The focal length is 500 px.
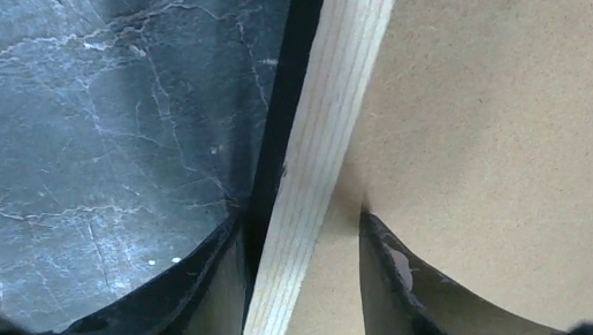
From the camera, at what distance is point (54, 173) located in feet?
0.416

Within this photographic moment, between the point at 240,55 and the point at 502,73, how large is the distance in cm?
6.9

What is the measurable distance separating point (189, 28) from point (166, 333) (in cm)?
6.8

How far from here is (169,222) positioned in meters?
0.147

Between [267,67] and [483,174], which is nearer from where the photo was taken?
[267,67]

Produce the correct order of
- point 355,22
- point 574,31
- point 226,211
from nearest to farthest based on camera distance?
point 355,22 < point 574,31 < point 226,211

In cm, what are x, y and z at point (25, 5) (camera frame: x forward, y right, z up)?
(9.9, -5.4, 3.2)

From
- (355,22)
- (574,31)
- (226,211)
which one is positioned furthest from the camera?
(226,211)

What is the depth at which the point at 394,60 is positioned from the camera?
12.1 cm

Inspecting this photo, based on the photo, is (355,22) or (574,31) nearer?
(355,22)

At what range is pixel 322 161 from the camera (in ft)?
0.406

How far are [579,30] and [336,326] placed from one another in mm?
129

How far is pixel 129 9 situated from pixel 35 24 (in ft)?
0.063

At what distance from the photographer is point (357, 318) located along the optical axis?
0.189 metres

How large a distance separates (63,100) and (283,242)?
0.065 m

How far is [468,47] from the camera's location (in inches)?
4.84

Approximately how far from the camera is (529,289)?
0.200 meters

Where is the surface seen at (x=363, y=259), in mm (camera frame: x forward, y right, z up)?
(124, 17, -23)

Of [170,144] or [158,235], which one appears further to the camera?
[158,235]

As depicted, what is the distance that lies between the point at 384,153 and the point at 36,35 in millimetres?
90

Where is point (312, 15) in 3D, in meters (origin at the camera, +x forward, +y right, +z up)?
(0.106, 0.003, 0.032)

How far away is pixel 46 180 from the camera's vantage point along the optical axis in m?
0.128

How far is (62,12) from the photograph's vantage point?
0.102m
